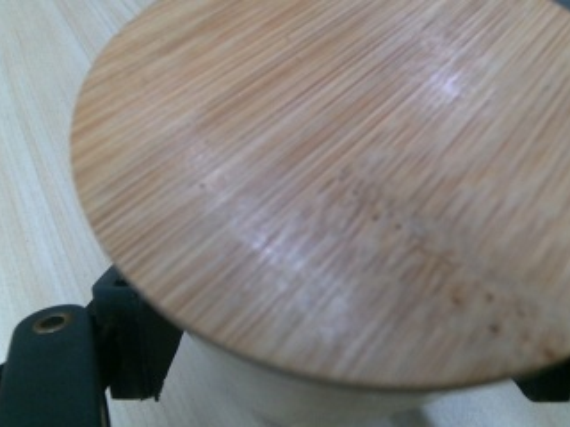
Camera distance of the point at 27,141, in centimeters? 16.5 cm.
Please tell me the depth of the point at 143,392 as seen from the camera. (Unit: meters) 0.077 m.
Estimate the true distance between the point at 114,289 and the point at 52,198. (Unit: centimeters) 9.9 cm.
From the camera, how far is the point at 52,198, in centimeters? 15.0 cm.
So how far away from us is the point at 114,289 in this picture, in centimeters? 7.3 cm.
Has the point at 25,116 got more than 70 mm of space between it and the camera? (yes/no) Yes.
